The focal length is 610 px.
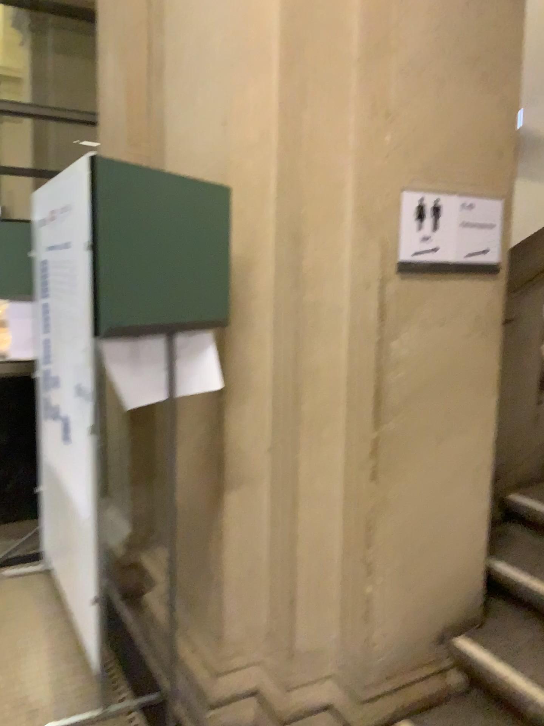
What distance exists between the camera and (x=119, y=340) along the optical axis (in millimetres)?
1480

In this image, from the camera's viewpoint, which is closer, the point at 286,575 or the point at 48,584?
the point at 286,575

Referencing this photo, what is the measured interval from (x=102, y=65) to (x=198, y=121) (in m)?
1.21

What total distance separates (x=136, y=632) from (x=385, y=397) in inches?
62.0

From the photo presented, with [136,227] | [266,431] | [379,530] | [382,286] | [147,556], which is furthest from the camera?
[147,556]

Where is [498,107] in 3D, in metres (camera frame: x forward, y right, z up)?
(1.96, 0.73, 0.82)

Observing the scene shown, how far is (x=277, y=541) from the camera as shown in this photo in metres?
2.05

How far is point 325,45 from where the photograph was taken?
5.88 feet

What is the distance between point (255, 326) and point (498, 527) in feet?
5.06

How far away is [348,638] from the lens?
1.99 metres

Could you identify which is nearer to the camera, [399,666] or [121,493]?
[399,666]

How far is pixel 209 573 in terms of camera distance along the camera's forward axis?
2070 mm

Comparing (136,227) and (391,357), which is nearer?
(136,227)

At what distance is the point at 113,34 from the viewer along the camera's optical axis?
281 centimetres

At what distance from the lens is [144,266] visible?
4.90 ft

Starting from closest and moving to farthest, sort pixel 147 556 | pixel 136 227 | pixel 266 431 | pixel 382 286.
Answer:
pixel 136 227 < pixel 382 286 < pixel 266 431 < pixel 147 556

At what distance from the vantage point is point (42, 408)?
2.94 metres

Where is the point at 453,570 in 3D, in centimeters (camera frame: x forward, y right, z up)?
(214, 64, -74)

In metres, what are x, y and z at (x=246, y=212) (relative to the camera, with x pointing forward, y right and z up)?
(1.93, -0.08, 0.47)

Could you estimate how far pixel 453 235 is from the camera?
6.29 feet

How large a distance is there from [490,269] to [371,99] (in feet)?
2.22

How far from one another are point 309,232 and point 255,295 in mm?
279

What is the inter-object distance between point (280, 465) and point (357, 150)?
3.34ft
